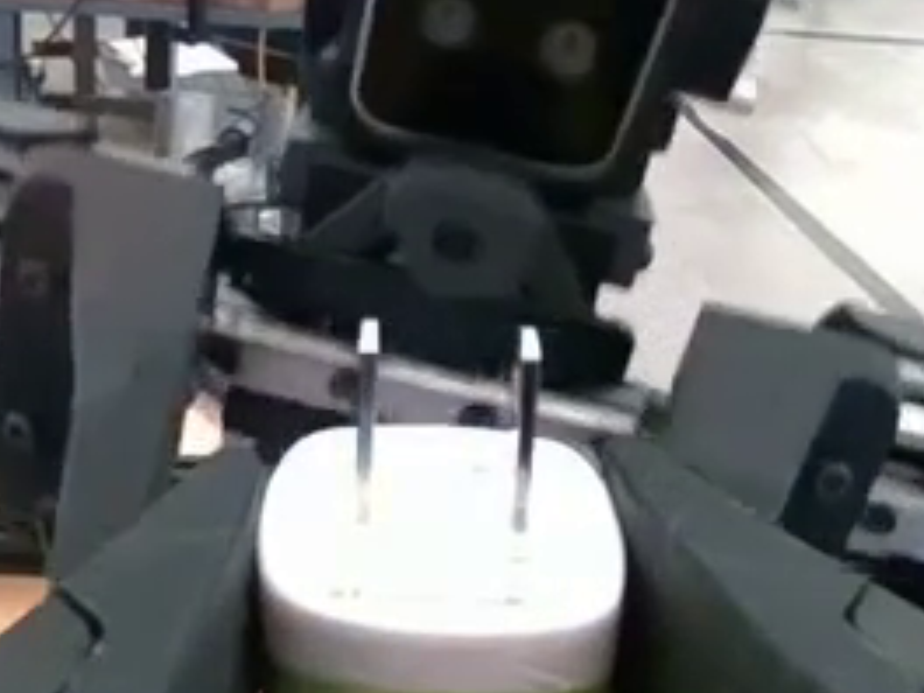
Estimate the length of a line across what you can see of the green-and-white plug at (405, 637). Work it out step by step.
Real size ≈ 2.6 cm
Edges: (267, 637), (614, 637)
Size in pixels = 614 − 267 = 347 px
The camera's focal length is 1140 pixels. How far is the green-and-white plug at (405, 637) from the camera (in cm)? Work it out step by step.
Distance from the camera = focal length × real size ÷ size in pixels = 1140 × 2.6 ÷ 347 = 8.5 cm
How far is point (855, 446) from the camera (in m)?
0.152
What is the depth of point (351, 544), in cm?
8.9
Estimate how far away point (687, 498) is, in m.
0.091
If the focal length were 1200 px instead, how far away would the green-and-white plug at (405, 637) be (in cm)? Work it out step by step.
Distance from the camera = focal length × real size ÷ size in pixels = 1200 × 2.6 ÷ 347 = 9.0 cm
